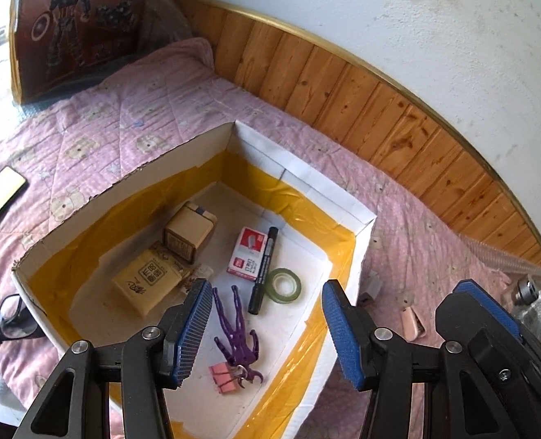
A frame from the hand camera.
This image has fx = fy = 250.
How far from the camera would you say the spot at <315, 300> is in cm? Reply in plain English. The distance between the lens and the spot at <315, 300> is 32.0 centimetres.
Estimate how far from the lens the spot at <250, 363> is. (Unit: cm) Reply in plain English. The camera sees the spot at <250, 363> at a depth of 23.5 centimetres.
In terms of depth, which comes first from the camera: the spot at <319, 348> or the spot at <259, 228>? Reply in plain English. From the camera's viewpoint, the closer of the spot at <319, 348> and the spot at <259, 228> is the spot at <319, 348>.
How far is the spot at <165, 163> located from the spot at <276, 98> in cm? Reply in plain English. The distance from the spot at <165, 163> to the spot at <276, 98> is 51.1 centimetres.
